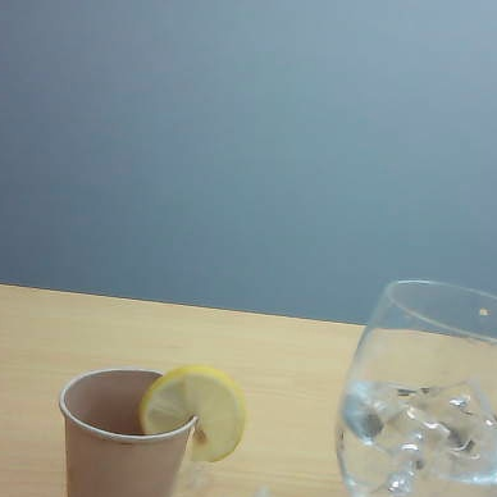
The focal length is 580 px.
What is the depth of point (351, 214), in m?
1.78
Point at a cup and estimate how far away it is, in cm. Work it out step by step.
Pixel: (123, 468)
Opposite edges: (66, 471), (180, 463)
Span in pixels = √((180 − 66)² + (471 − 463)²) = 114 px
Actual span ≈ 6.0 cm
Depth = focal length × actual span / span in pixels = 580 × 6.0 / 114 = 30.5 cm
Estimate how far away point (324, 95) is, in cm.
163.1
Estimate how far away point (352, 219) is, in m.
1.79
